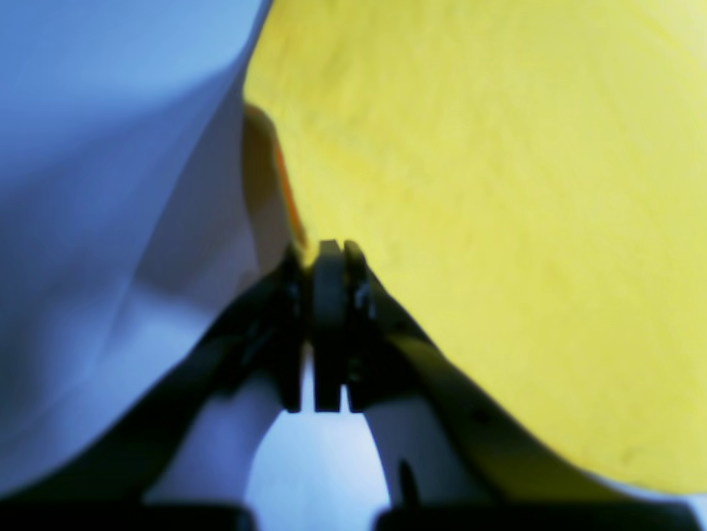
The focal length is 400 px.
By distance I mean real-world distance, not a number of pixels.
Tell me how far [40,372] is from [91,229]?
0.06 m

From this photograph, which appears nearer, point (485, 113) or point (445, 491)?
point (445, 491)

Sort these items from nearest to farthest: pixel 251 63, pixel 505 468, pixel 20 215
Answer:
1. pixel 505 468
2. pixel 20 215
3. pixel 251 63

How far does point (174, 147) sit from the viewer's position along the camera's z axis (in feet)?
0.57

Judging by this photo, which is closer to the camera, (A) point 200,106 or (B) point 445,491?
(B) point 445,491

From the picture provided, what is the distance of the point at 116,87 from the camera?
168 millimetres

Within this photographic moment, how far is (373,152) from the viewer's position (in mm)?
211

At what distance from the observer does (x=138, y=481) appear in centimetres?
4.7

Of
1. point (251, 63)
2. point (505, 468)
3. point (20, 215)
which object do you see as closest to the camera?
point (505, 468)

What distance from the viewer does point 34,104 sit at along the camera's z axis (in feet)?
0.50

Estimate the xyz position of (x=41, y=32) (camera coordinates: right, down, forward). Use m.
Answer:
(-0.134, -0.100, 0.159)

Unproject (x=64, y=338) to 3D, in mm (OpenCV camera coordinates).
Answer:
(-108, 27, 139)

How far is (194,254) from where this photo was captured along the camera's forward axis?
0.540 feet

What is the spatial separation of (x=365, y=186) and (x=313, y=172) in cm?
2.7

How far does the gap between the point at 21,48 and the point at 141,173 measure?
71mm

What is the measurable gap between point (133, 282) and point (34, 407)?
0.06 metres

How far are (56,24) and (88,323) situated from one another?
0.432 ft

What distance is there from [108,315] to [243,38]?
14.9 centimetres

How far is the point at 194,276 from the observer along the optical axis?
6.41 inches

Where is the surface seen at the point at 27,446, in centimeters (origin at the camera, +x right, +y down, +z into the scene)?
(-11.3, 6.3, 12.7)

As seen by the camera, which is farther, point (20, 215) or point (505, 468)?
point (20, 215)

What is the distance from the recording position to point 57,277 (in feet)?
0.47

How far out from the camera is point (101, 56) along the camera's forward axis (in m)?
0.17
